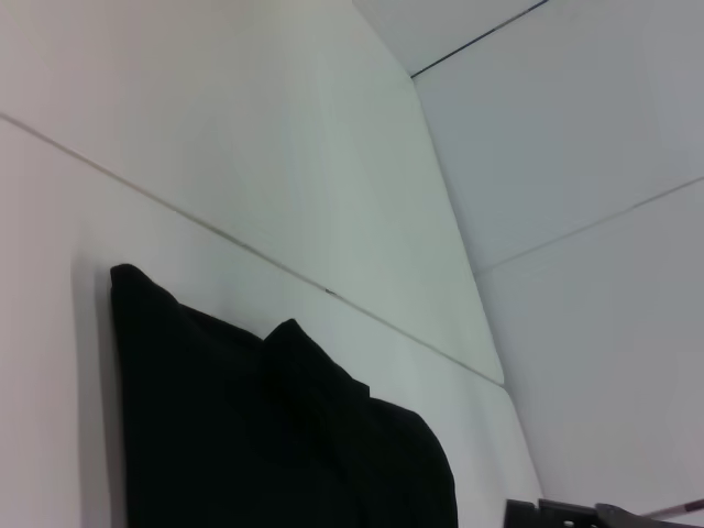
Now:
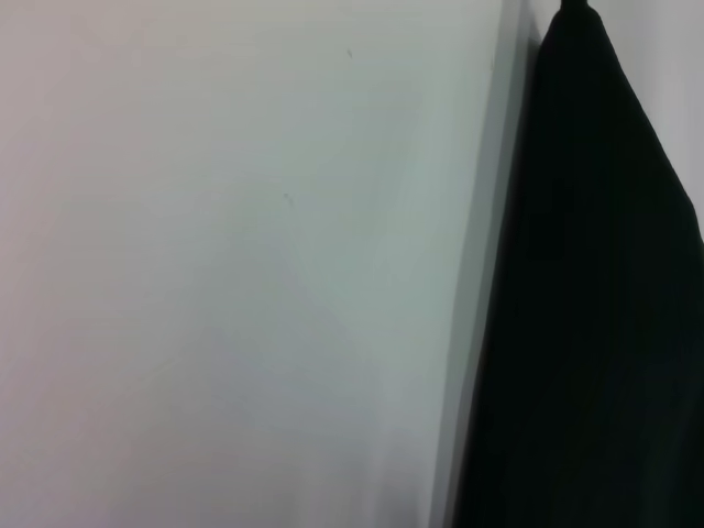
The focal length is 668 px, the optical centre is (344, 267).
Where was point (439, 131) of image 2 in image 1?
[27, 473]
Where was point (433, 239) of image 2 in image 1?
out of view
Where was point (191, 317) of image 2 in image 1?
out of view
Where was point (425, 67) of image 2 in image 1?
out of view
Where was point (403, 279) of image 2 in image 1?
out of view
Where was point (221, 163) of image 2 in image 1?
out of view
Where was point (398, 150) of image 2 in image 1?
out of view
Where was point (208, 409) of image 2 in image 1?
out of view
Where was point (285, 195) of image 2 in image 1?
out of view
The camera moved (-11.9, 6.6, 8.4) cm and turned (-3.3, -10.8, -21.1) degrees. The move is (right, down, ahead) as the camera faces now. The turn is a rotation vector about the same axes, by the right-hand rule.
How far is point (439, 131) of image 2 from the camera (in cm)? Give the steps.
Match in image 1: (27, 473)
Lens distortion: small
With the camera's turn undone = (27, 473) rotated by (3.3, 10.8, 21.1) degrees = (130, 324)
Parallax in x = 130 − 439 = -309 px
Pixels from centre = 130 − 344 = -214 px
Depth = (focal length × move right − pixels from centre × move ahead) / parallax = (668 × (-11.9) − (-214) × 8.4) / (-309) = (-7949.2 − (-1797.6)) / (-309) = -6151.6 / (-309) = 19.9 cm
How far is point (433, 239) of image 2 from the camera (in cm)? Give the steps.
Match in image 1: out of view, so can't triangulate
Estimated depth ≈ 19.8 cm
